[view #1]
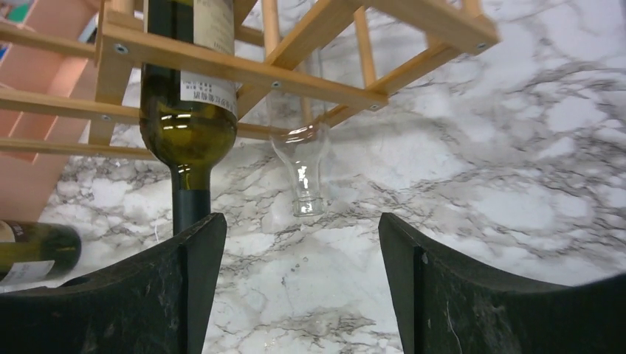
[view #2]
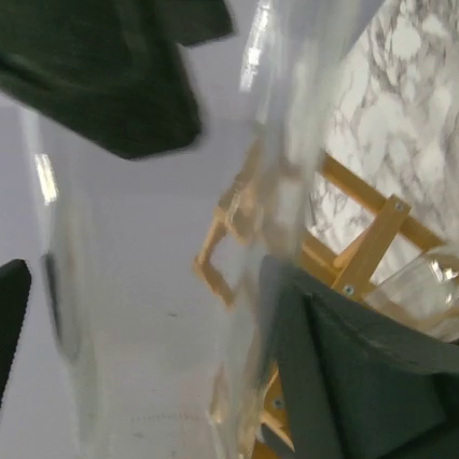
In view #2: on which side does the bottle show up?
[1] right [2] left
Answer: [1]
